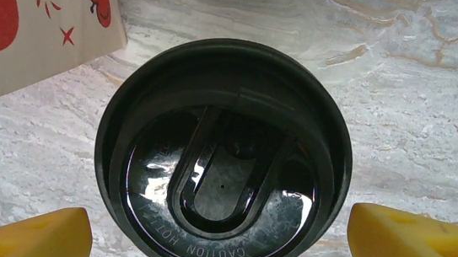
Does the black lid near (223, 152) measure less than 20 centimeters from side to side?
yes
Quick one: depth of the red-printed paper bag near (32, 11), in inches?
About 4 inches.
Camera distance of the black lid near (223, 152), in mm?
The camera is 96 millimeters from the black lid near (223, 152).
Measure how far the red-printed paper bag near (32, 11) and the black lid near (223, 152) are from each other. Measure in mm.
About 78 millimeters, straight-line.
